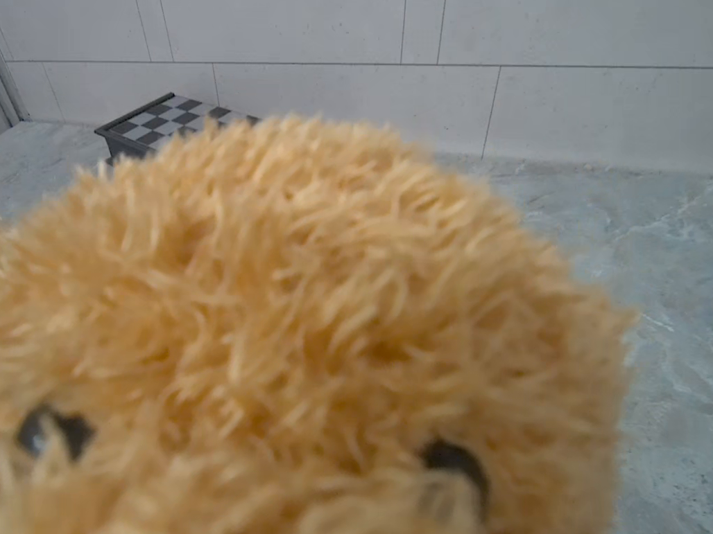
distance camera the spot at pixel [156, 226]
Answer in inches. Roughly 2.7 in.
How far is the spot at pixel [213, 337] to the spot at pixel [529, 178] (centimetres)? 49.0 cm or so.
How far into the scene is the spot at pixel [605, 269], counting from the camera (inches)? It's 16.1 in away.
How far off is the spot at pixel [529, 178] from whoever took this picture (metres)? Somewhere near 0.510 m.
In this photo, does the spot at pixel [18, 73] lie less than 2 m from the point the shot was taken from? Yes.
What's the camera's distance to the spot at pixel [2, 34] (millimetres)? 671 mm.
